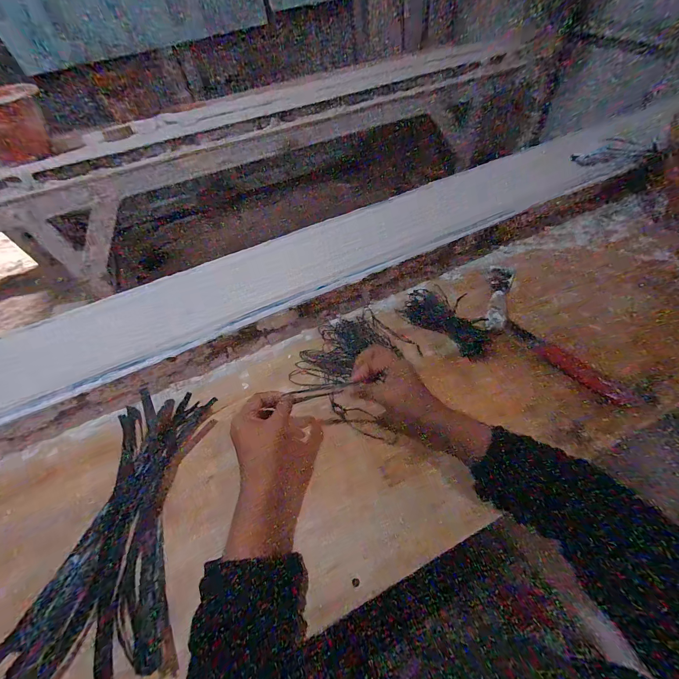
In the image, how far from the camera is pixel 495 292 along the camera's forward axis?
21.07 inches

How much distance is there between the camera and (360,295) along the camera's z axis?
0.58 meters

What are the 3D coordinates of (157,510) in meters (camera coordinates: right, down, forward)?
(-0.227, 0.214, 0.384)

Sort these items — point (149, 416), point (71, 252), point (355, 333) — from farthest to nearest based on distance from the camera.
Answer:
point (71, 252) → point (355, 333) → point (149, 416)

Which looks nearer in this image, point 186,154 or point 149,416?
point 149,416

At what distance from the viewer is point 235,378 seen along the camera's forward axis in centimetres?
48.1

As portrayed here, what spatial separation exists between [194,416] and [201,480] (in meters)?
0.09

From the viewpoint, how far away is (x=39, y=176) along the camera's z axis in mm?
971

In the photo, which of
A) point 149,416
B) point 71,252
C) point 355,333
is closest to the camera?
point 149,416

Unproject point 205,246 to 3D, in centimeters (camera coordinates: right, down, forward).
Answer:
(-48.0, -33.4, 110.2)

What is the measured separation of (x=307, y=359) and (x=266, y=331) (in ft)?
0.28

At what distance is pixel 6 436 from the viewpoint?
17.38 inches

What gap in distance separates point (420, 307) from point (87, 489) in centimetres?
59.4

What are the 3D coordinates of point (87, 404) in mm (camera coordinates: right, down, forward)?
(-388, 100, 475)

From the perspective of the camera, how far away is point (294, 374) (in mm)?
489

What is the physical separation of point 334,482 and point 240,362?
0.24m

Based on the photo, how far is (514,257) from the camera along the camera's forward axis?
0.58 meters

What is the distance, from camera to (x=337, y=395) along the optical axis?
457mm

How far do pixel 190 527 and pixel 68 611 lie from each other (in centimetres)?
12.8

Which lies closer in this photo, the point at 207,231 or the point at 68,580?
the point at 68,580

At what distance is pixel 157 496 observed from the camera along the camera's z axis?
0.39 metres

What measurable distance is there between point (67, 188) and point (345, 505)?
1.31 metres

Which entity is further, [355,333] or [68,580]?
[355,333]
